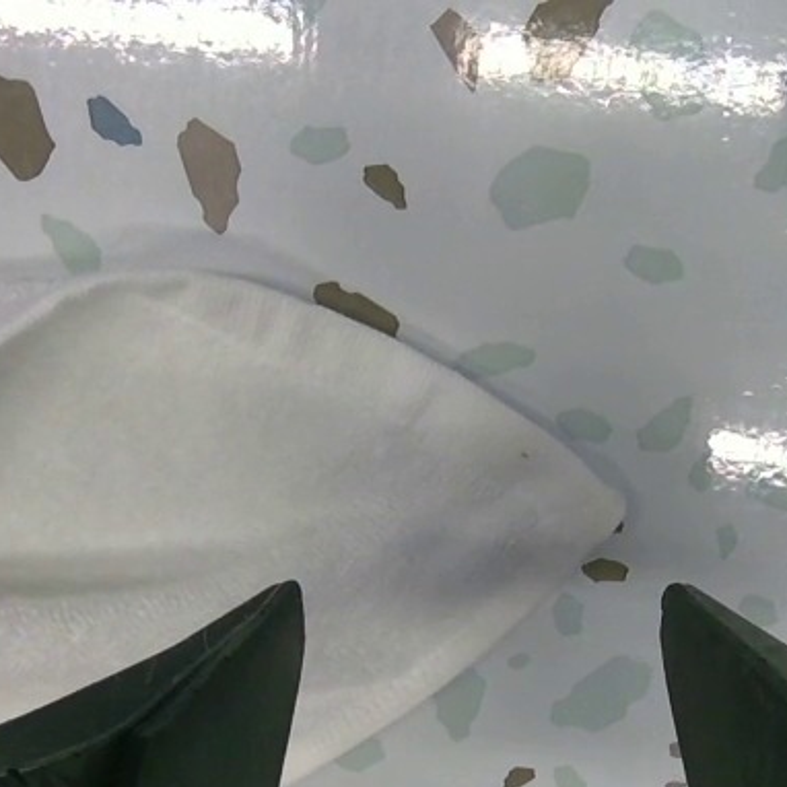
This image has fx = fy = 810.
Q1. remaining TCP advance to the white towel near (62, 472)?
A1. 0.046 metres

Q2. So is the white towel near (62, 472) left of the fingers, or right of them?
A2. left

